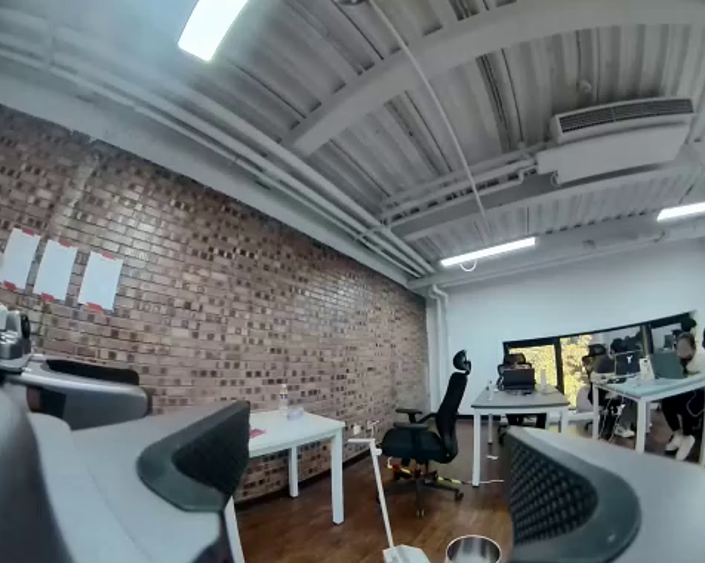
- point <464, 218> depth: 230 centimeters
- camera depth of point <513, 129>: 147 centimeters
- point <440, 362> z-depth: 356 centimeters
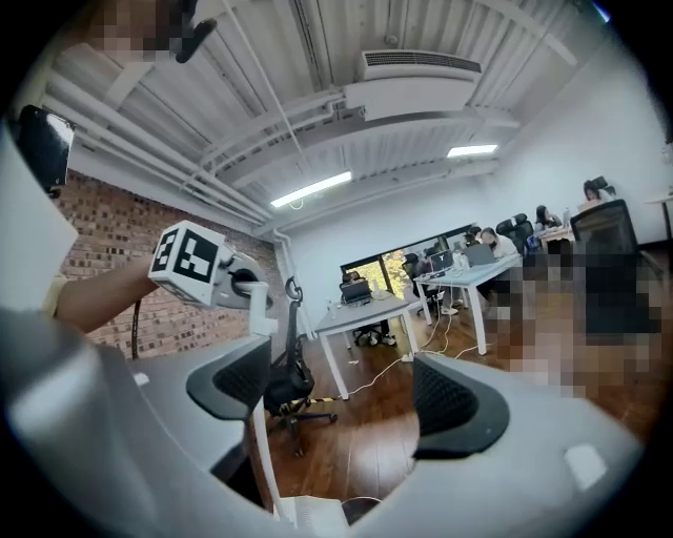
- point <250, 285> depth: 24 centimeters
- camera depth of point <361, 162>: 256 centimeters
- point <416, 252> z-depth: 342 centimeters
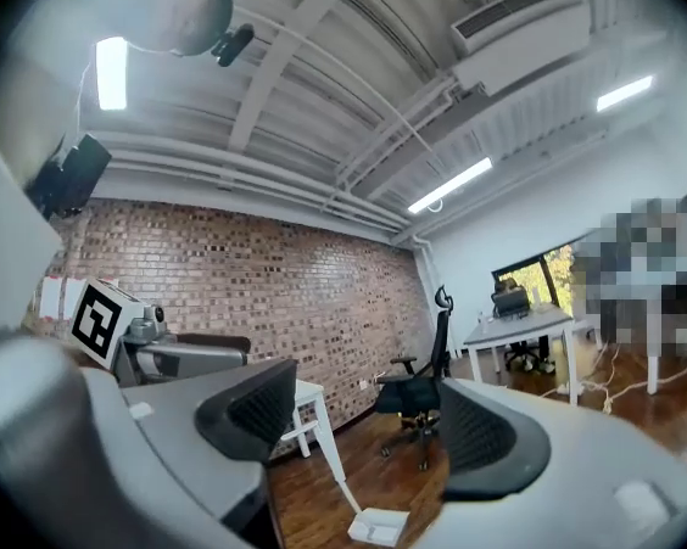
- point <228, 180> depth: 158 centimeters
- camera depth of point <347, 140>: 177 centimeters
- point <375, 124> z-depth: 163 centimeters
